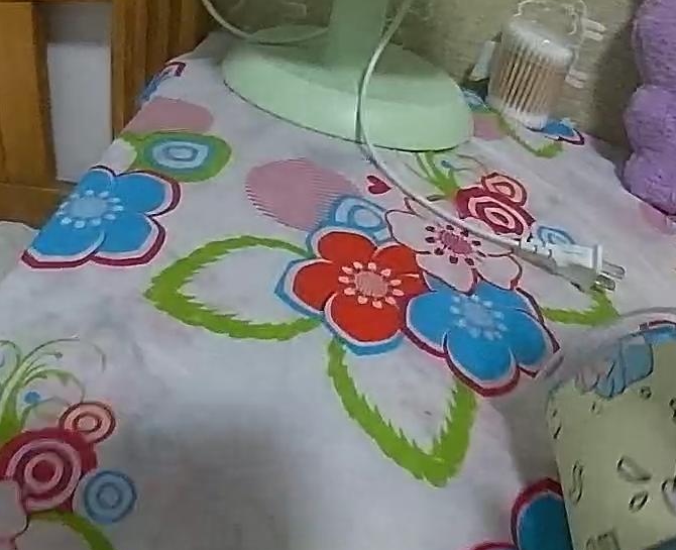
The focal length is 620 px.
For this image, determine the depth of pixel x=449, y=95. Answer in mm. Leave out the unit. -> 417
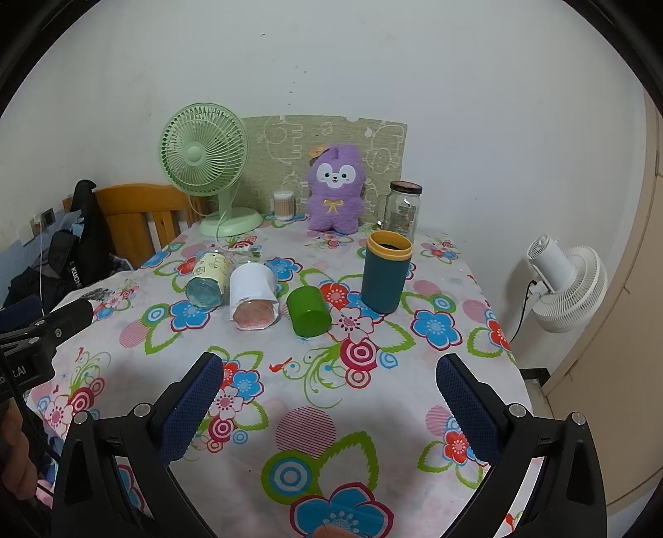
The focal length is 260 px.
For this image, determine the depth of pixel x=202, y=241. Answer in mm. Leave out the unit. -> 547
